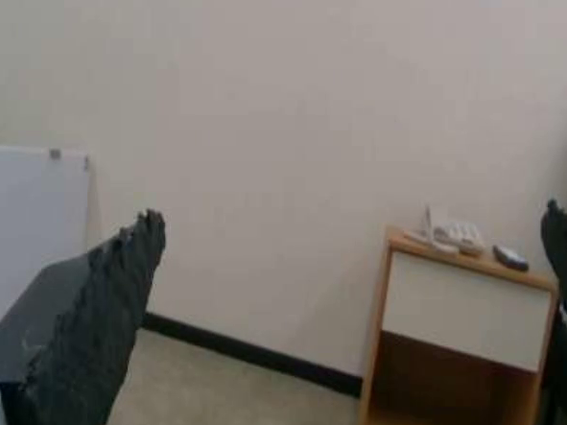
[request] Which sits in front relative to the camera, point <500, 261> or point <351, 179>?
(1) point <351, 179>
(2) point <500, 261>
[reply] (2)
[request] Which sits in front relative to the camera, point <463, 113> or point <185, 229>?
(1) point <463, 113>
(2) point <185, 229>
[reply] (1)
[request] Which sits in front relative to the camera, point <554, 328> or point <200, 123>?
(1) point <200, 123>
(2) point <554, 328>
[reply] (2)
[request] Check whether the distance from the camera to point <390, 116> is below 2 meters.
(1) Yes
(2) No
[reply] (1)
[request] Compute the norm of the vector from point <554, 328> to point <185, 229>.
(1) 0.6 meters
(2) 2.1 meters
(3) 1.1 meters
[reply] (3)
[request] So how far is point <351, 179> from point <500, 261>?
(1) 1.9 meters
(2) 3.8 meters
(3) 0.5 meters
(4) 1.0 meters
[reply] (3)
